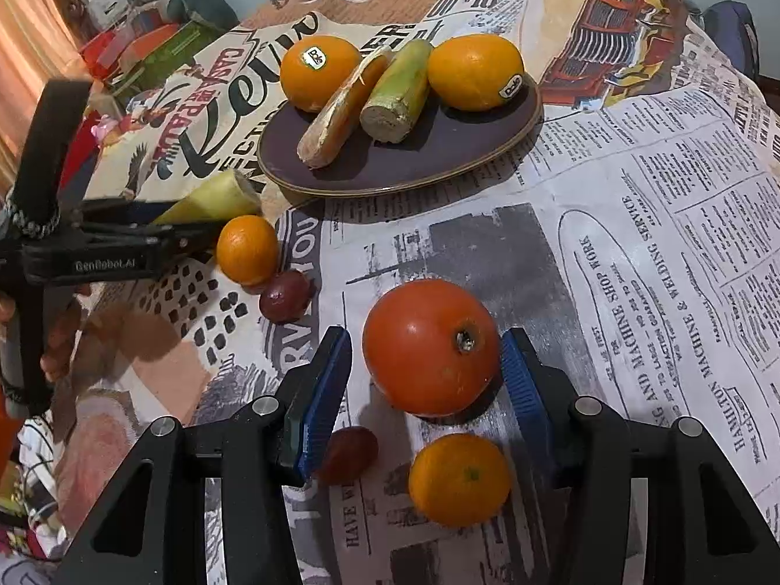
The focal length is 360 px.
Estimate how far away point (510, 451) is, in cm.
11.6
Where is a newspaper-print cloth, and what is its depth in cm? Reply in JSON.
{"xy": [695, 212], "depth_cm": 14.6}
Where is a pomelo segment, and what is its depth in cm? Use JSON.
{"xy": [346, 109], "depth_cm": 19.6}
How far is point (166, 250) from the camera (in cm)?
16.0
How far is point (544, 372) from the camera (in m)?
0.090
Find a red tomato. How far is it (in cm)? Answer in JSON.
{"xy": [430, 347], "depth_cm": 10.7}
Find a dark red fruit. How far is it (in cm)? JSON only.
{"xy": [285, 295], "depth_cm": 15.9}
